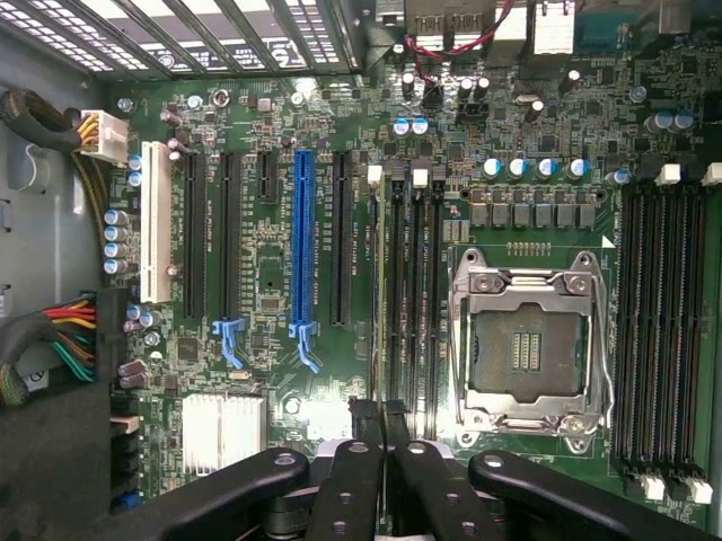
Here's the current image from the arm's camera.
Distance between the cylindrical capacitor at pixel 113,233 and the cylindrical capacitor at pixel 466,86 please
roughly 20 centimetres
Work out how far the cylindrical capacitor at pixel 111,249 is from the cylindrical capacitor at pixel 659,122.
roughly 29 centimetres
